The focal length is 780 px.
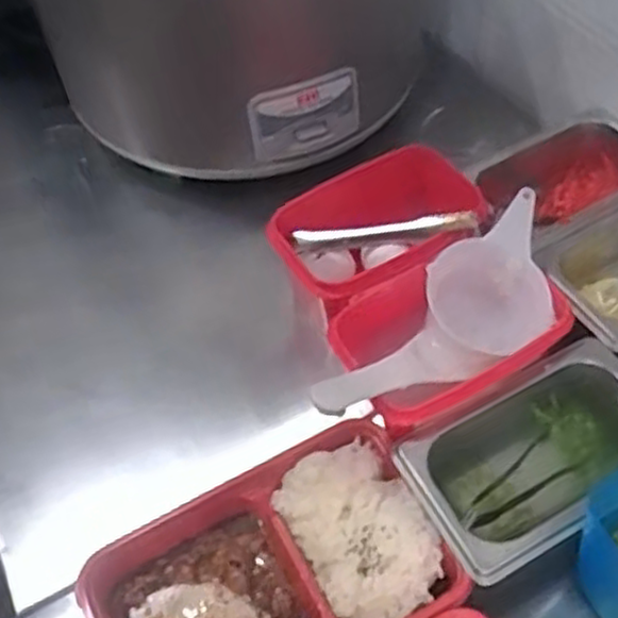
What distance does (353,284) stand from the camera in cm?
56.8

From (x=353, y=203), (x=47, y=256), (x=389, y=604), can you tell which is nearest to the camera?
(x=389, y=604)

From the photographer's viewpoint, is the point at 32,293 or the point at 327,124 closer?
the point at 327,124

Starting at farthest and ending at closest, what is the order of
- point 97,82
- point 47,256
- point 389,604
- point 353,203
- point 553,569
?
point 97,82 → point 47,256 → point 353,203 → point 553,569 → point 389,604

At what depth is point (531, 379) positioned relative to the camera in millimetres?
530

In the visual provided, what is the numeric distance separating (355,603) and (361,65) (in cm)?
62.1

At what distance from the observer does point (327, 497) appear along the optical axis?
0.52 metres

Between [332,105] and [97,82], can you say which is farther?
[97,82]

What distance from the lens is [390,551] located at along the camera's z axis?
484 mm

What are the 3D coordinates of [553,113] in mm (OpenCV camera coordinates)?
(236, -189, 735)

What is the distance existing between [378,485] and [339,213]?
217 mm

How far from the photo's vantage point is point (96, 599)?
0.51m

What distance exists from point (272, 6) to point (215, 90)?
0.13 m

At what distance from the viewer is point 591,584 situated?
48.4 cm

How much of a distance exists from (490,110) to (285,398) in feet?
1.62

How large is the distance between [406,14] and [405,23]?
12 millimetres

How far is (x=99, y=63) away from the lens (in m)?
0.82

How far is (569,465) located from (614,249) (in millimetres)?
198

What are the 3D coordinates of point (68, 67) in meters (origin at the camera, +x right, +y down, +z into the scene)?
(-0.249, -0.251, 0.820)

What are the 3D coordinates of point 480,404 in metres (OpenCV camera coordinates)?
(0.115, 0.064, 0.520)

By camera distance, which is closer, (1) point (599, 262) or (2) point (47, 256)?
(1) point (599, 262)

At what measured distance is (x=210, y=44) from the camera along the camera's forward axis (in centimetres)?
81.7

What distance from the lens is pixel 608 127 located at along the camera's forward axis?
26.24 inches
